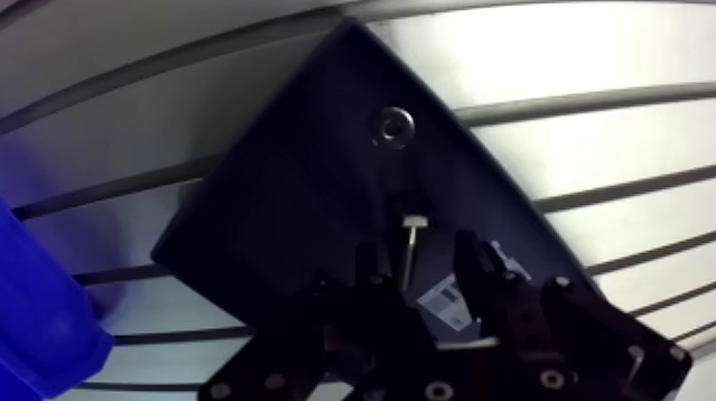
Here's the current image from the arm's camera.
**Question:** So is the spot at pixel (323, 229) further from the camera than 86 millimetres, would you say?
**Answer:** yes

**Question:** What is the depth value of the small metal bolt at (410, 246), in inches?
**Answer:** 7.1 inches

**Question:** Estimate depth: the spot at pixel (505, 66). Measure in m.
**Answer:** 0.161 metres

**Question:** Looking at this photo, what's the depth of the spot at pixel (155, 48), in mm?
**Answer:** 154 millimetres

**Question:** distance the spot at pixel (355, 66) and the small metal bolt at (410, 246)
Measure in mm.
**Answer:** 77 millimetres

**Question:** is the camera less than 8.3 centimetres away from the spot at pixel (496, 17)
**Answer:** no

